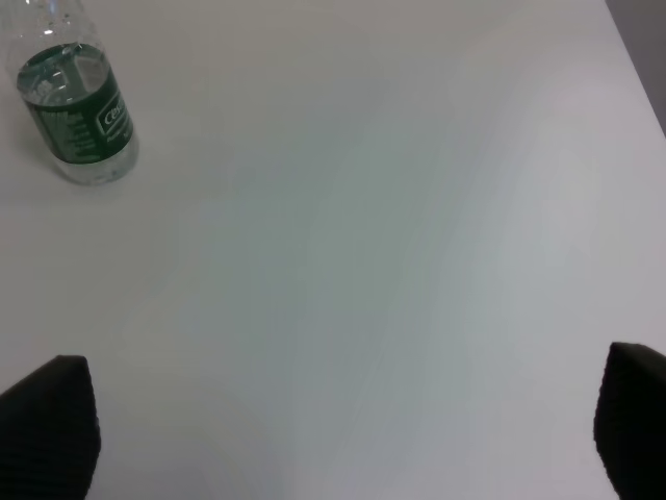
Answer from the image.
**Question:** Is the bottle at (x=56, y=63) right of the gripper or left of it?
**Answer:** left

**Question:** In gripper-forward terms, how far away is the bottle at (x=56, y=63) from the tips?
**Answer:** 28.8cm

